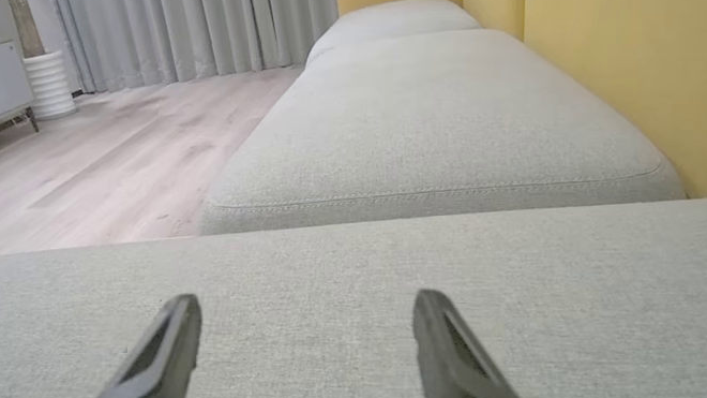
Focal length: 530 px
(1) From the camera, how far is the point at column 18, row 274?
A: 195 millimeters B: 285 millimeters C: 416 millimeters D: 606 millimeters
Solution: C
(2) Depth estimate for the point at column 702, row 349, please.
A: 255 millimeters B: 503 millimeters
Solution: A
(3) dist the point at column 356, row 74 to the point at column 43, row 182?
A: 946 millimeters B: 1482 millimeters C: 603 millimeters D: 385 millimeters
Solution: B
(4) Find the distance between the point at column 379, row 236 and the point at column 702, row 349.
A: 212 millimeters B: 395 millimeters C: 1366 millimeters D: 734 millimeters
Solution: A
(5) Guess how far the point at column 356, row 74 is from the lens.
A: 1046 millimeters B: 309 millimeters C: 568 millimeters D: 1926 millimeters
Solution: A
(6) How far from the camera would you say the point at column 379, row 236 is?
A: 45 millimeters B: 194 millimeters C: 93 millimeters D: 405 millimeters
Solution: D
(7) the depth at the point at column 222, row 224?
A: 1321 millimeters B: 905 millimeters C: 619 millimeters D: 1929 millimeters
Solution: C
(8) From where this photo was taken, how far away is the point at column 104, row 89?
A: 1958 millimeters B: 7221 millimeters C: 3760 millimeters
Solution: C
